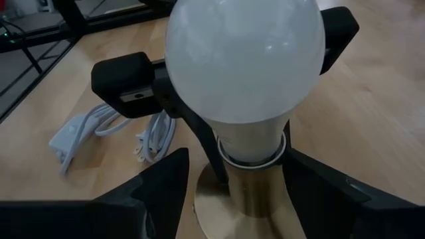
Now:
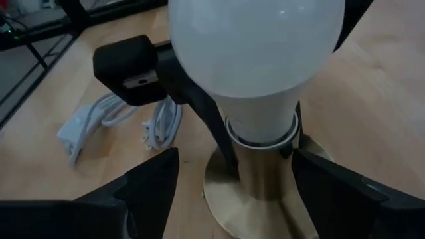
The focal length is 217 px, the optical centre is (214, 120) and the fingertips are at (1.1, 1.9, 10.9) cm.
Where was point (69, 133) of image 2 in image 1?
[61, 142]
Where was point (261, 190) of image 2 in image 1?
[250, 207]
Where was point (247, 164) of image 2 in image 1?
[237, 181]
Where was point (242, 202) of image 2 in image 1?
[231, 217]
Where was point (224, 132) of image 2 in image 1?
[215, 150]
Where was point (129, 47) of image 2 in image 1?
[128, 63]
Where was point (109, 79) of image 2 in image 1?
[105, 93]
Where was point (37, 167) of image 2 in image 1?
[28, 174]
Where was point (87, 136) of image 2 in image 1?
[80, 145]
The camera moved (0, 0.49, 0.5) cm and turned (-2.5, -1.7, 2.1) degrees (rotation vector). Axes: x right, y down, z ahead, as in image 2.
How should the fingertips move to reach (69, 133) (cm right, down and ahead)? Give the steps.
Match in image 1: (61, 142)
Lens distortion: small
Corrected for the turn = (61, 142) rotated by (2.5, 1.7, -2.1) degrees = (72, 137)
Disparity in y = 137 - 133 = 4 px, too small to triangulate
Depth ≈ 22.3 cm
Right of the camera ≈ -15.1 cm
Down from the camera ≈ 1.4 cm
Offset = (right, down, depth) - fingertips = (-15.1, 1.4, 22.3) - (1.1, 1.9, 10.9) = (-16.2, -0.5, 11.4) cm
If I closed now, would that point be between the fingertips? no
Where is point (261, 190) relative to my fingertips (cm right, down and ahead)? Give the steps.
Match in image 1: (250, 207)
Lens distortion: small
Corrected for the turn = (250, 207) rotated by (2.5, 1.7, -2.1) degrees = (259, 195)
Disparity in y = 195 - 190 = 5 px, too small to triangulate
Depth ≈ 14.9 cm
Right of the camera = (x - centre x) × depth / focal length = (261 - 214) × 14.9 / 217 = 3.2 cm
Down from the camera = (y - centre y) × depth / focal length = (190 - 120) × 14.9 / 217 = 4.8 cm
Offset = (right, down, depth) - fingertips = (3.2, 4.8, 14.9) - (1.1, 1.9, 10.9) = (2.1, 2.9, 4.0) cm
If I closed now, would that point be between the fingertips? no
